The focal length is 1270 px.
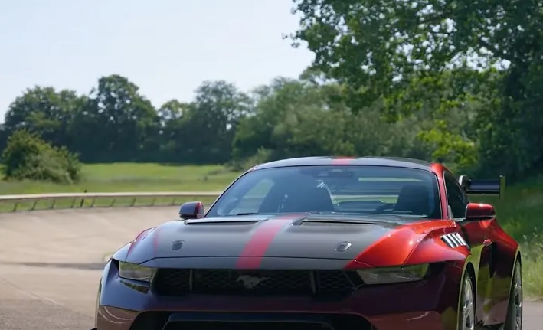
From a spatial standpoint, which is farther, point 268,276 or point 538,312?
point 538,312

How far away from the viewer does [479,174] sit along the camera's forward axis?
43.3 m

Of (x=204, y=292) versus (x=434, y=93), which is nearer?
(x=204, y=292)

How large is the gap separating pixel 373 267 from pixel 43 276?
55.3ft

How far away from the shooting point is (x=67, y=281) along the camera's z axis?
70.4 feet

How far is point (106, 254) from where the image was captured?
3693 centimetres

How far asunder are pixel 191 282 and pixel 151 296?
0.75 ft

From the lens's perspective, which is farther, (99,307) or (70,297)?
(70,297)

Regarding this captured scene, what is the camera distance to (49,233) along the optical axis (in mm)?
42736

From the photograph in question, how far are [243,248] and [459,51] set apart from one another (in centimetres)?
3495

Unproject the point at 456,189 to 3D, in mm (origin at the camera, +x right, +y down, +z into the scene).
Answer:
(1328, 176, 9139)

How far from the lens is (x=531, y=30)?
38.6m

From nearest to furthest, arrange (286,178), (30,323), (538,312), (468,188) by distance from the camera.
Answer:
(286,178) < (468,188) < (30,323) < (538,312)

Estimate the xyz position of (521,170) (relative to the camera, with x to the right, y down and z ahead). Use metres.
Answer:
(8.05, 0.17, 40.92)

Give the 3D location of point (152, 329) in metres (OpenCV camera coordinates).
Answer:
(-0.63, 0.88, 6.78)

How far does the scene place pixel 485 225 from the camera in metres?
8.93

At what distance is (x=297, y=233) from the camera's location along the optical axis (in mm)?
7051

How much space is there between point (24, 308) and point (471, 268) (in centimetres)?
755

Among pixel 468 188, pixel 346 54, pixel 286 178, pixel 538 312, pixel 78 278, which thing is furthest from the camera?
pixel 346 54

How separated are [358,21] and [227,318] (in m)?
36.6

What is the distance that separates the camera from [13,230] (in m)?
41.6

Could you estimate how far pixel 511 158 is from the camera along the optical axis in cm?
4193

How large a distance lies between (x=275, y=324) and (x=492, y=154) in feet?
122
